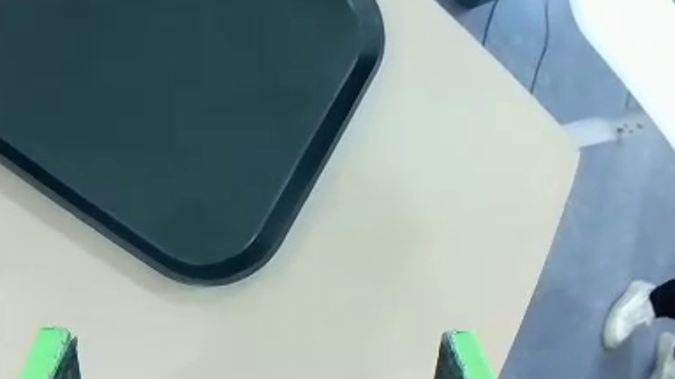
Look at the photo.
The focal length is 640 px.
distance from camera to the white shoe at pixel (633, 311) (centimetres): 188
